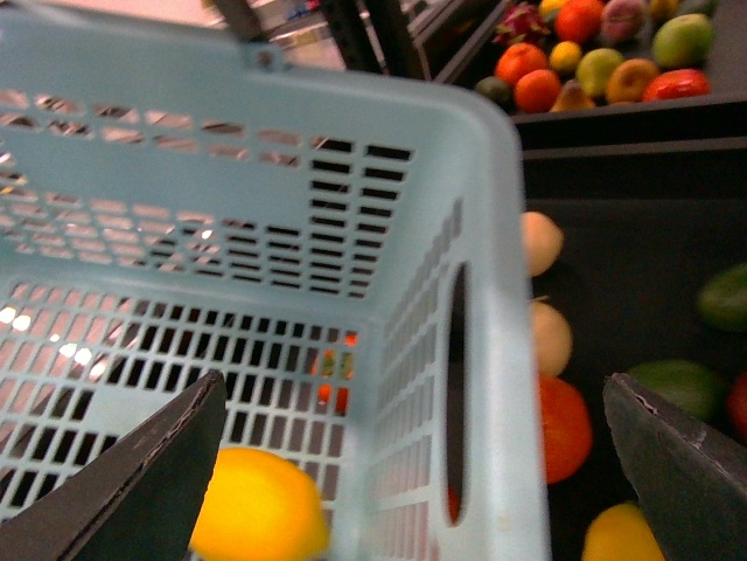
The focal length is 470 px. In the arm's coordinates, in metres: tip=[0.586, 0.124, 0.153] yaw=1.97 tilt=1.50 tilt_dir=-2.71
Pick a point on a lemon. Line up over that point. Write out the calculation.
Lemon: at (260, 513)
Going straight down, the gripper lands at: (469, 520)
Gap right in the picture ≈ -0.111 m
Gap up in the picture ≈ 0.056 m
Picture right, in the arm's axes = (cos(yaw), sin(yaw)) = (cos(1.97), sin(1.97)) = (-0.389, 0.921)
Picture up, in the arm's axes = (-sin(yaw), cos(yaw)) = (-0.921, -0.389)
Move = gap right × picture right + gap up × picture up = -0.111 × (-0.389, 0.921) + 0.056 × (-0.921, -0.389) = (-0.008, -0.124) m
Goal = tip + move = (0.586, 0.124) + (-0.008, -0.124) = (0.578, 0.000) m
Distance to move = √((-0.008)² + (-0.124)²) = 0.124 m
Lined up already (within 0.02 m)? 0.124 ≥ 0.02, so no
